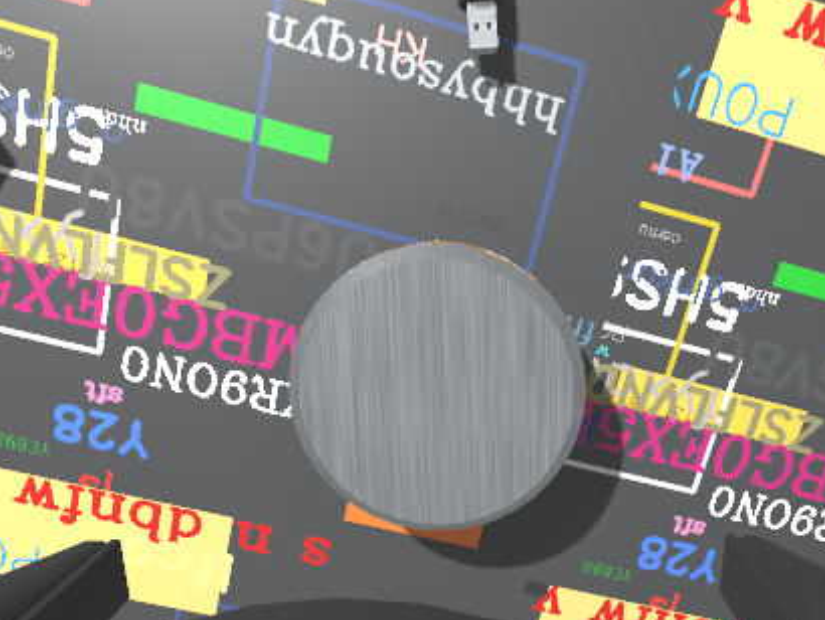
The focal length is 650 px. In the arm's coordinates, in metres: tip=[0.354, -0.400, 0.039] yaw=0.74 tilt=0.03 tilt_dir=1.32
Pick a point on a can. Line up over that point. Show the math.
Can: pixel (437, 387)
Spot straight below the gripper: (442, 430)
Gap right in the image ≈ -0.001 m
Gap up in the image ≈ 0.013 m
Image right, in the arm's axes = (cos(yaw), sin(yaw)) = (cos(0.74), sin(0.74)) = (0.738, 0.674)
Image up, in the arm's axes = (-sin(yaw), cos(yaw)) = (-0.674, 0.738)
Move = gap right × image right + gap up × image up = -0.001 × (0.738, 0.674) + 0.013 × (-0.674, 0.738) = (-0.010, 0.009) m
New position = tip + move = (0.354, -0.400) + (-0.010, 0.009) = (0.344, -0.391) m
Length of the move = √((-0.010)² + 0.009²) = 0.013 m
Lined up before the move (within 0.02 m)? 0.013 < 0.02, so yes
